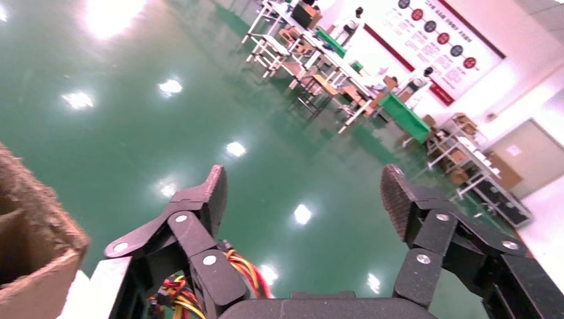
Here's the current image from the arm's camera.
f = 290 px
Of the spot at (77, 51) and the spot at (20, 265), the one with the larger depth is the spot at (77, 51).
Seen from the camera, the spot at (509, 14) lies at a depth of 16.6 feet.
The spot at (161, 195) appears at a camera distance of 5.5 feet.
The z-distance from the camera to the spot at (32, 26) is 6.1 feet.
